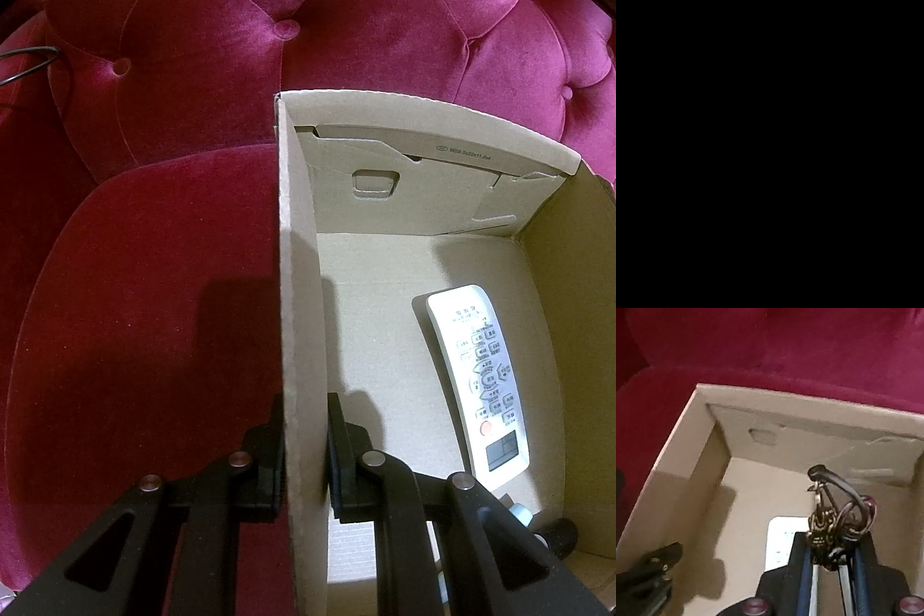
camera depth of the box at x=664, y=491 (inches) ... 10.9
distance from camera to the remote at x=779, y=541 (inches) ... 11.9
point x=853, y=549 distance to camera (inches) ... 4.2
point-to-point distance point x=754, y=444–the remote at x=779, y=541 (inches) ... 4.2
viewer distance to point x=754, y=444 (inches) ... 14.0
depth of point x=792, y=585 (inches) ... 3.5
